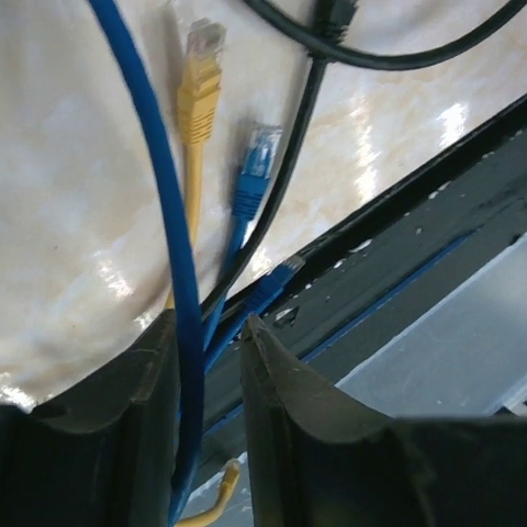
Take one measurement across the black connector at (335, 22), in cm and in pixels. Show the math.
Real span ≈ 1.4 cm
Endpoints: (312, 22), (350, 22)
Span in the image = 350 - 312 = 38 px
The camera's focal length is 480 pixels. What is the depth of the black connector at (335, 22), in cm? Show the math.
Distance from the camera = focal length * real span / span in the image = 480 * 1.4 / 38 = 17.7 cm
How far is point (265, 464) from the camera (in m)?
0.09
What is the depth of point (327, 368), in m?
0.34
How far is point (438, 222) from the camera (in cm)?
31.3
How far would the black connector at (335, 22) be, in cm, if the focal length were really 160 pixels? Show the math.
Distance from the camera = focal length * real span / span in the image = 160 * 1.4 / 38 = 5.9 cm
